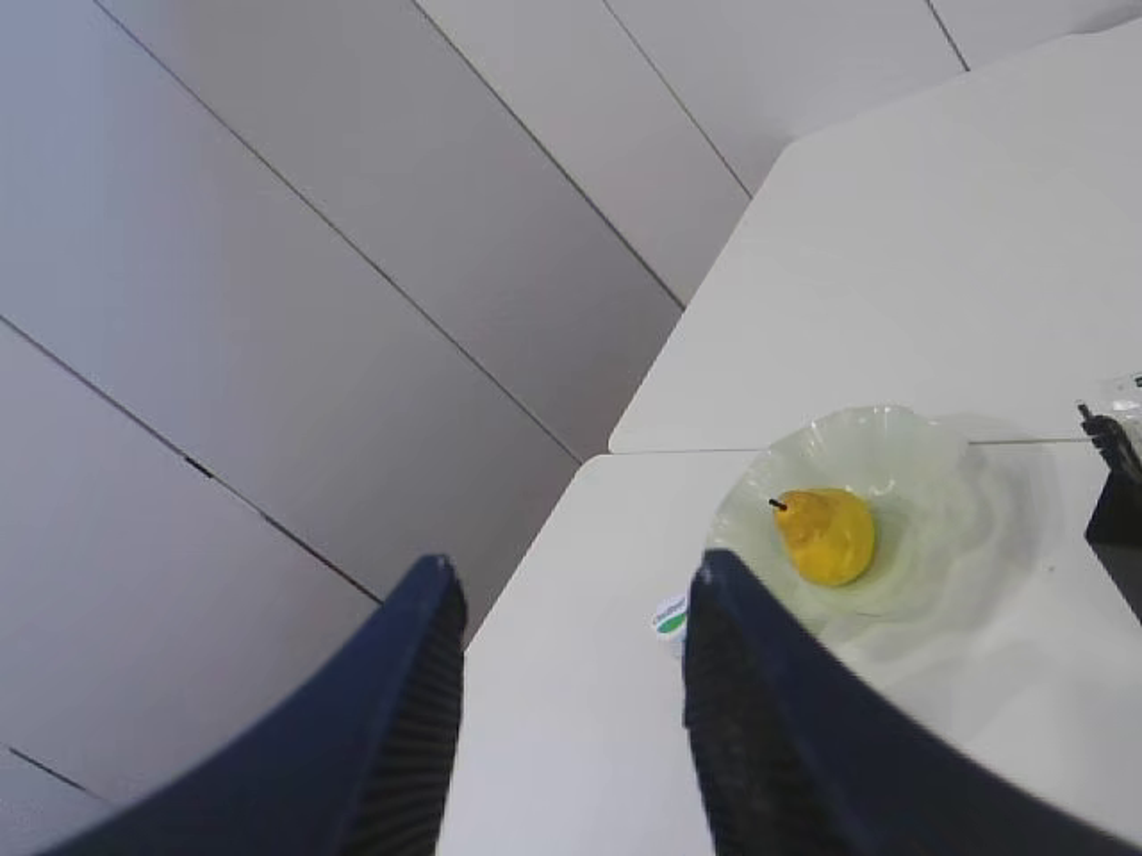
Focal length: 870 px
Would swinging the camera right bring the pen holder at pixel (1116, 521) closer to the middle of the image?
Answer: yes
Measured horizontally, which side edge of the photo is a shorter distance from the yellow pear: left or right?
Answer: right
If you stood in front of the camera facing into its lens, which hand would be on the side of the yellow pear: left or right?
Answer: left
